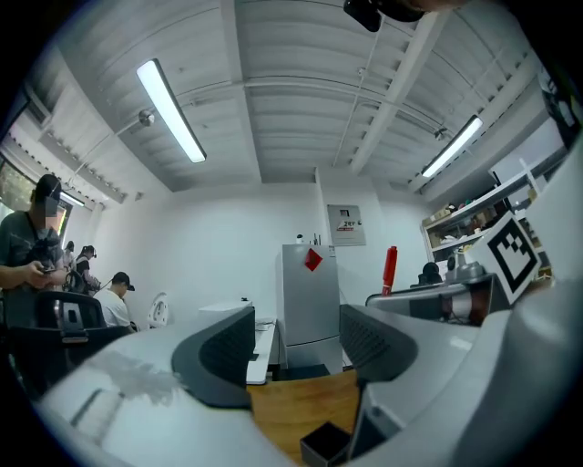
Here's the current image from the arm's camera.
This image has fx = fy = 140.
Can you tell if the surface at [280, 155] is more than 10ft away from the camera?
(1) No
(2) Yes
1
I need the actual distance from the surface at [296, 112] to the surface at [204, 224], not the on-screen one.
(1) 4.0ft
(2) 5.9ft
2
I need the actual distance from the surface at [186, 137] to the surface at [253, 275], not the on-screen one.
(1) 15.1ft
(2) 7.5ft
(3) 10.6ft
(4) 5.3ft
4
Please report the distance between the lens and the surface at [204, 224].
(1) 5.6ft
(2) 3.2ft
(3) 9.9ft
1
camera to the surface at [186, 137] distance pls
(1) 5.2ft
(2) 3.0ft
2
